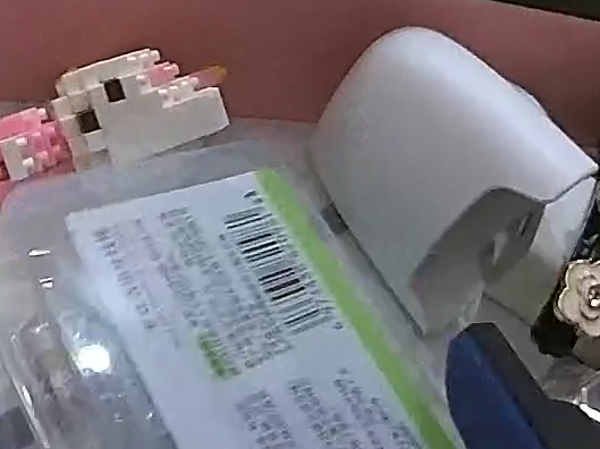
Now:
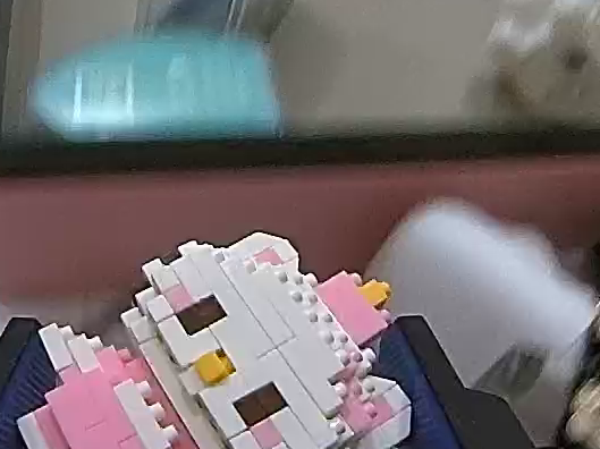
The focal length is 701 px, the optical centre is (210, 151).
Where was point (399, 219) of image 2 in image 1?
[371, 44]
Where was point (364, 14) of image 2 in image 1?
out of view
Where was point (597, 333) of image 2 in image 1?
[598, 209]
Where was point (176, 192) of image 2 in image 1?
out of view
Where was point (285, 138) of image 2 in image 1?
out of view
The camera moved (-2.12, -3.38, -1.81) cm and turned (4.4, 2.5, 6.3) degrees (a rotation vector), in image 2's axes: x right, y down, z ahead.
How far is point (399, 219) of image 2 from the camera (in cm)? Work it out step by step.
Same point in image 1: (371, 44)
Lens distortion: too large to triangulate
Depth ~ 18.9 cm
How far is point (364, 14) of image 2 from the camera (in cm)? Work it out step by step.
Same point in image 1: out of view, so can't triangulate
Depth ~ 29.5 cm
